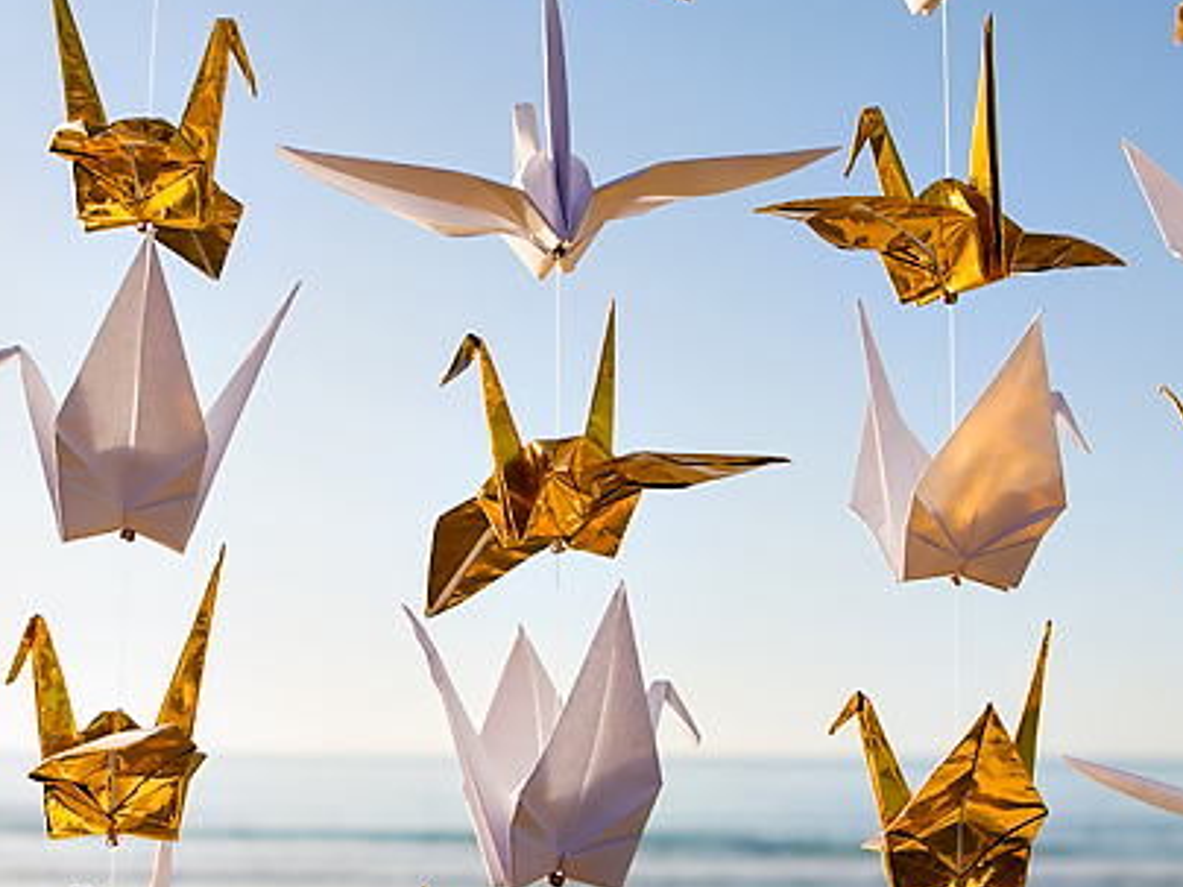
**Question:** How far off is the white origami crane at (540, 180) from whoever took this picture? Give it in millimetres. A rough figure will do.
**Answer:** 401

**Question:** How far is it from the white origami crane at (540, 180) over to the spot at pixel (185, 425)? Give it in millimetres. A rough figure will do.
**Answer:** 93

**Question:** Estimate how far from the lens the spot at pixel (185, 425) is. Give it in millimetres. A rough figure will do.
**Answer:** 393

